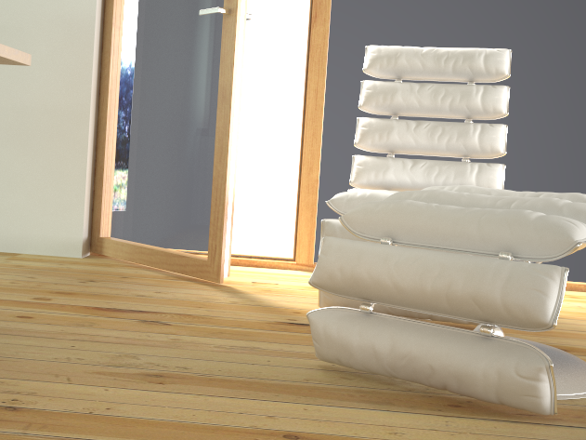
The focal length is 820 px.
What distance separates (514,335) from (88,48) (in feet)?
7.02

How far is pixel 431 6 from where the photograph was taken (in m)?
3.61

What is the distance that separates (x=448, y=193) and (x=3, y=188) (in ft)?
7.40

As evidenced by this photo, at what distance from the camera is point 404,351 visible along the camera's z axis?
1.73 m

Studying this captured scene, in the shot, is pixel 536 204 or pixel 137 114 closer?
pixel 536 204

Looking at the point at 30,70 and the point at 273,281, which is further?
the point at 30,70

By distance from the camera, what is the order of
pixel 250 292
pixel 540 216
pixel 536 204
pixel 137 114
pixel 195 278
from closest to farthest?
pixel 540 216, pixel 536 204, pixel 250 292, pixel 195 278, pixel 137 114

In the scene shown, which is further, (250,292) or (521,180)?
(521,180)

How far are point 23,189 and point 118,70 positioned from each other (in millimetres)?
667

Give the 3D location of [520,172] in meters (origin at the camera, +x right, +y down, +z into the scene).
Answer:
(0.99, -0.21, 3.64)

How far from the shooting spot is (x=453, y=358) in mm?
1671

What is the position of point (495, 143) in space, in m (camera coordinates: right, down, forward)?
(0.75, -0.28, 3.09)

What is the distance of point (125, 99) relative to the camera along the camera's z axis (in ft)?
11.5

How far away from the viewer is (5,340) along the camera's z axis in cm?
195

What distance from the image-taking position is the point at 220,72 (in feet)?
9.88

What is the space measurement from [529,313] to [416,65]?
1.83 meters

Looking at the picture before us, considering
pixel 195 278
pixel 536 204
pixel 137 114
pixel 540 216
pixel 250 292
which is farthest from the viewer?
pixel 137 114

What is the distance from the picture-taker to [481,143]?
3091 millimetres

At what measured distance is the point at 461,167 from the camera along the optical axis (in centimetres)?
307

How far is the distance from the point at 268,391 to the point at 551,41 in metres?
2.51

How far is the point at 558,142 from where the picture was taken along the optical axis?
3.63m

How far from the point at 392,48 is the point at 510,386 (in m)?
1.94

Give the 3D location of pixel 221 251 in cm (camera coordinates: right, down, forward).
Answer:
(-26, 12, 300)
